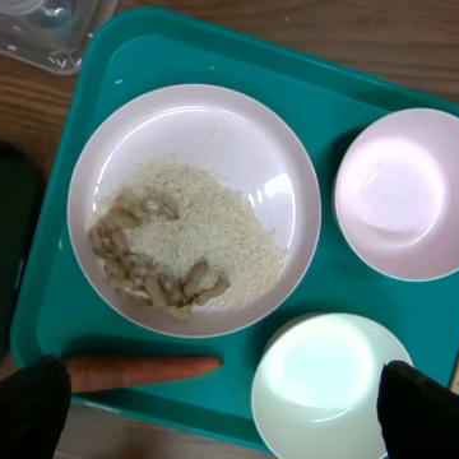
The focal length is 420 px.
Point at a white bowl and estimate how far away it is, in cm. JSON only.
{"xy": [418, 182], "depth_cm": 32.6}
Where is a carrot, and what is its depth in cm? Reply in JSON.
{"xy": [101, 374], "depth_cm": 30.2}
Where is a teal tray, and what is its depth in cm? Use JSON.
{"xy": [154, 50], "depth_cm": 31.3}
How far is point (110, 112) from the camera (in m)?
0.314
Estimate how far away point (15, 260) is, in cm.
31.5
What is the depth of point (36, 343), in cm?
32.0
